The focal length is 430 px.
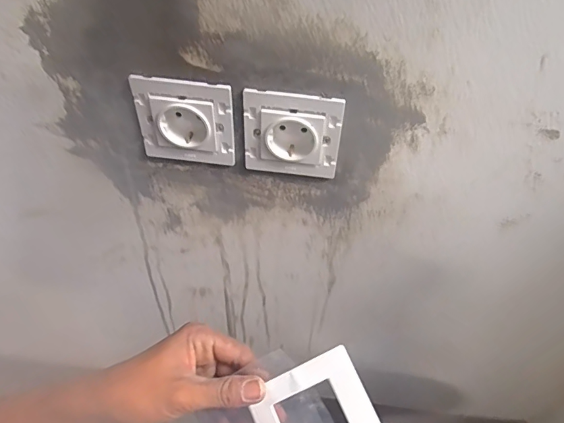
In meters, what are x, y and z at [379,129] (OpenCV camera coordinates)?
(0.082, -0.069, 0.361)

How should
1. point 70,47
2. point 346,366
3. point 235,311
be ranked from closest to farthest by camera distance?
point 346,366 → point 70,47 → point 235,311

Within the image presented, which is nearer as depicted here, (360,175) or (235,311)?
(360,175)

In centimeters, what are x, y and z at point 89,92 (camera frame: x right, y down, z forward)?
(-16.5, -10.2, 37.7)

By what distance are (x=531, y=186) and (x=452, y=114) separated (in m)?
0.110

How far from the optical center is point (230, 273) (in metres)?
0.540

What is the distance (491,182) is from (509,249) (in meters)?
0.101

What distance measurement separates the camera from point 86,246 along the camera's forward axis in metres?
0.527

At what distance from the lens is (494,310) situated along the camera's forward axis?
0.524 metres

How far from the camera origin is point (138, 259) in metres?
0.544

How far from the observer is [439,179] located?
0.389m

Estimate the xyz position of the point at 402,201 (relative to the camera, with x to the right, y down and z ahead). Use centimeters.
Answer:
(11.7, -0.9, 41.5)

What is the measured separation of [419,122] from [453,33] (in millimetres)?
74

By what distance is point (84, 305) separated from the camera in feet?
1.942

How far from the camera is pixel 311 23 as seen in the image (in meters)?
0.304

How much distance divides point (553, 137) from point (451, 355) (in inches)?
14.57

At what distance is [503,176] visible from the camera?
376 mm

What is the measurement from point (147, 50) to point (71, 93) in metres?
0.088

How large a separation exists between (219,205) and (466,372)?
1.472ft

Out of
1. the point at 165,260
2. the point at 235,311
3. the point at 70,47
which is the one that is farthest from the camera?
the point at 235,311

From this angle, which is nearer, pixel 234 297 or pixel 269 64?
pixel 269 64

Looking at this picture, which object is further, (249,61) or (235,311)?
(235,311)

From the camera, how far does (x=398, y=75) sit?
12.71 inches
